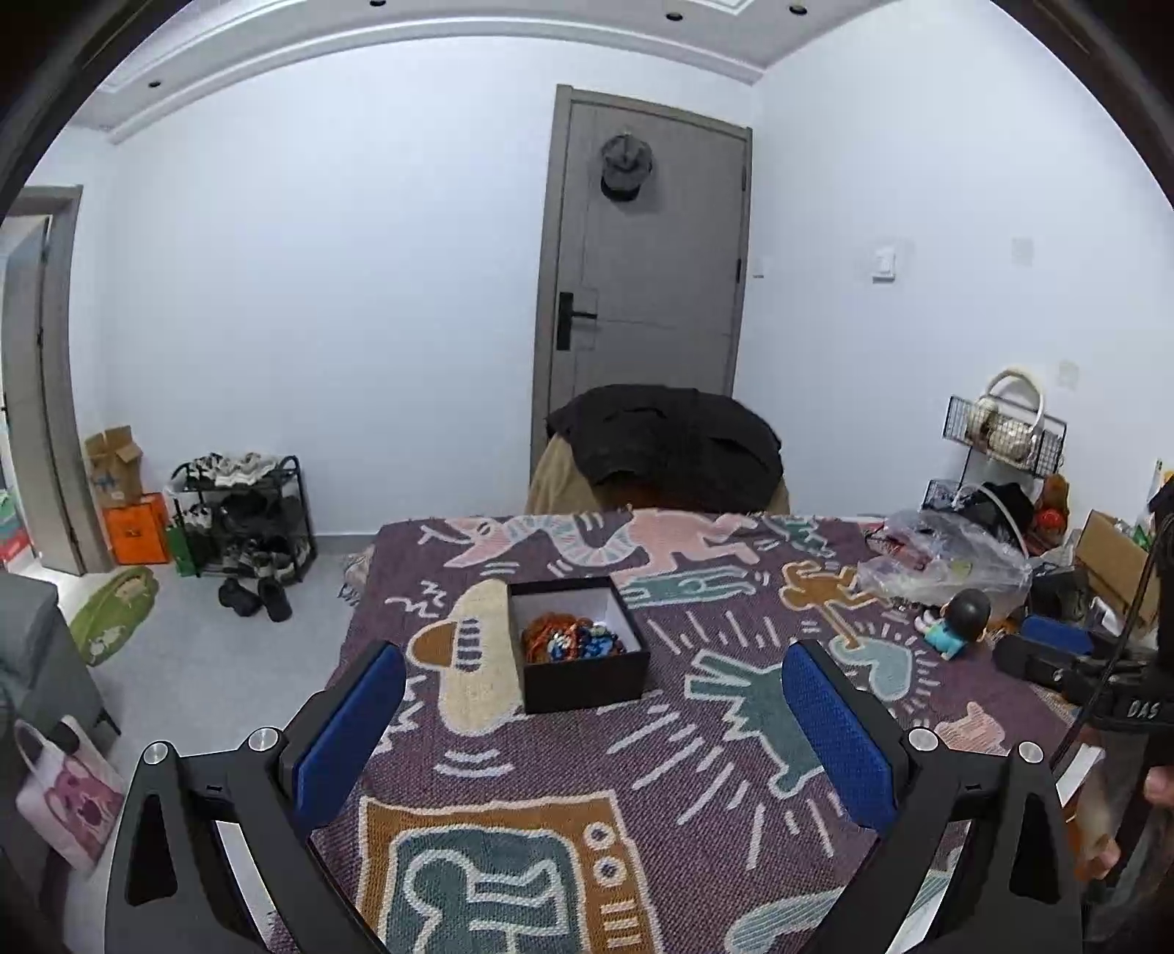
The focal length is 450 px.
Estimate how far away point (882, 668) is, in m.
0.400
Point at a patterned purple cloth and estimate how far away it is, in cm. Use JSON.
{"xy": [682, 820], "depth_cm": 25.9}
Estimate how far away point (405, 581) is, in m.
0.498
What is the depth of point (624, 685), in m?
0.356
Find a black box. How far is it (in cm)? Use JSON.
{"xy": [572, 684], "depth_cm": 34.1}
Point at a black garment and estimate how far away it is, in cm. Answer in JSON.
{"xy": [695, 445], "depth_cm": 88.1}
